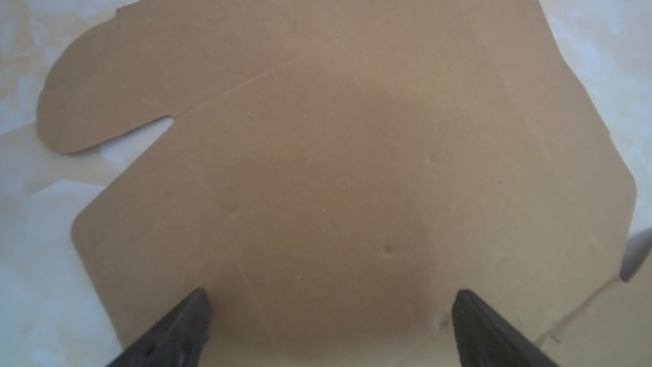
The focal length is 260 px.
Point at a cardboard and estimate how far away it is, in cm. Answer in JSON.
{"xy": [384, 160], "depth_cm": 11.0}
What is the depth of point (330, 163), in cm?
10.6
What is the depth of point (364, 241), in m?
0.105
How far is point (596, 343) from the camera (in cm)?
11.7
